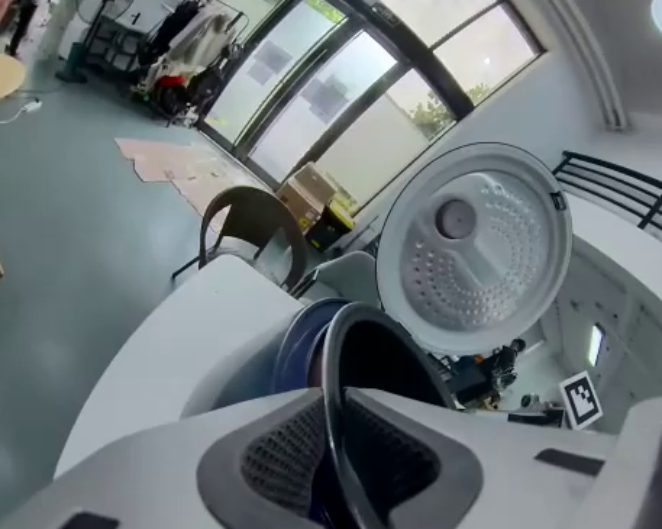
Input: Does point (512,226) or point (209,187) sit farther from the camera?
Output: Point (209,187)
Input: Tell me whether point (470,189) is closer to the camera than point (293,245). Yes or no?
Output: Yes
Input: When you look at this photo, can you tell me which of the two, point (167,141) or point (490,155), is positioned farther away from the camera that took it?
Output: Point (167,141)
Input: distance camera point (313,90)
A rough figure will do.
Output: 97 inches
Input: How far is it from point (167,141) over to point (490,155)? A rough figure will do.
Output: 116 inches
